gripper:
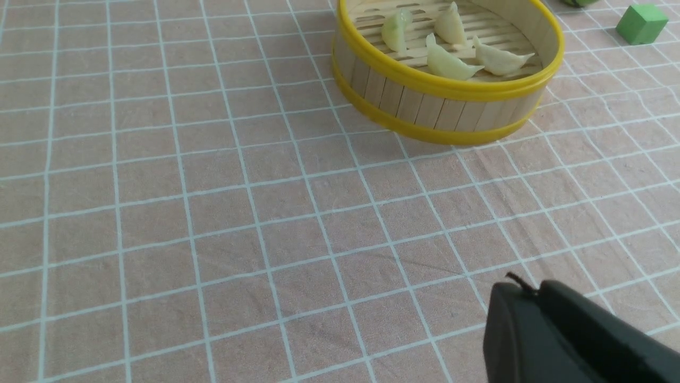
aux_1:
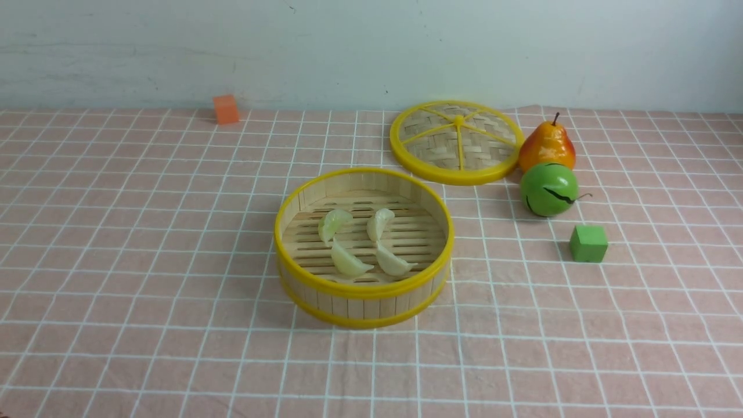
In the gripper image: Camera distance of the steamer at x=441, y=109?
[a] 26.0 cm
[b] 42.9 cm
b

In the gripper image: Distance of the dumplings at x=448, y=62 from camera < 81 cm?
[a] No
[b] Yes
b

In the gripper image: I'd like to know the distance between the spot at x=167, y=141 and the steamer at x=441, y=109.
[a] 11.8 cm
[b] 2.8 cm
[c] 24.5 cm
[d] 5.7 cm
c

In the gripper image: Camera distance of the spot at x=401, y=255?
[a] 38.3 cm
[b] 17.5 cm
a

